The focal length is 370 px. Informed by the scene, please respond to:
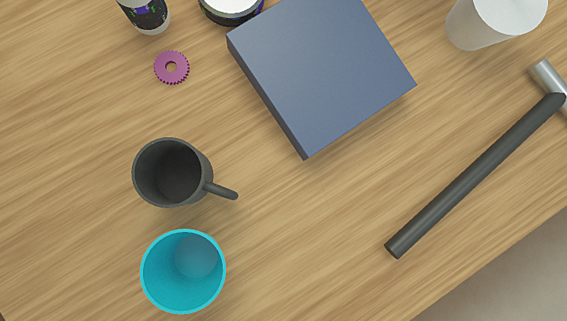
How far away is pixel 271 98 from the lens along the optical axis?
0.428 meters

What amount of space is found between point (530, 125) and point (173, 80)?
1.517ft

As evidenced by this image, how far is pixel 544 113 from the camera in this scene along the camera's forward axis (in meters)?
0.479

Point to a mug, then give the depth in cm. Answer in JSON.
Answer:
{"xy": [174, 174], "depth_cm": 45.2}

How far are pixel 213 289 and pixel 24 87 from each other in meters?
0.330

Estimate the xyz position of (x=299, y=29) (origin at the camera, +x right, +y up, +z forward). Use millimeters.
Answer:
(19, 155, 438)

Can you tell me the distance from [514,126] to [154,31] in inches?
18.89

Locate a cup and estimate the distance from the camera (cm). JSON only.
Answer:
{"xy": [182, 271], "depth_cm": 44.4}

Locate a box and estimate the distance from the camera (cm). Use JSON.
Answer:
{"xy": [319, 63], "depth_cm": 43.6}

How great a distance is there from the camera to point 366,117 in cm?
43.6

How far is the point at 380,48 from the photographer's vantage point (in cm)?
44.5

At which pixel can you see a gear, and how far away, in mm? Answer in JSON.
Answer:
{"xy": [167, 60], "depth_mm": 459}

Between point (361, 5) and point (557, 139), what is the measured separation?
0.335 m

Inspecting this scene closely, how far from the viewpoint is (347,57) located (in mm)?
440

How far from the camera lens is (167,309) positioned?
1.177ft

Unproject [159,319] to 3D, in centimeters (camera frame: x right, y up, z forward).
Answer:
(-14.7, -18.9, 44.1)

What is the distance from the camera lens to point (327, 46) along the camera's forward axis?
0.439 metres

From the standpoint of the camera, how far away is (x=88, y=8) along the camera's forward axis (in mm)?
464
